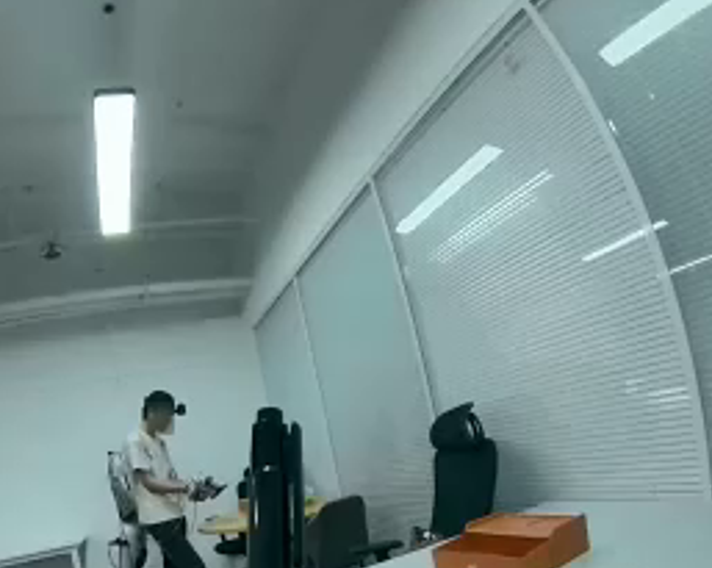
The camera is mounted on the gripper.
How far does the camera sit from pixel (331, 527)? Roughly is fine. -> 2.0 metres
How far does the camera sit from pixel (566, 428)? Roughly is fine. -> 1.4 metres
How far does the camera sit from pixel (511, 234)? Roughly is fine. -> 1.6 metres
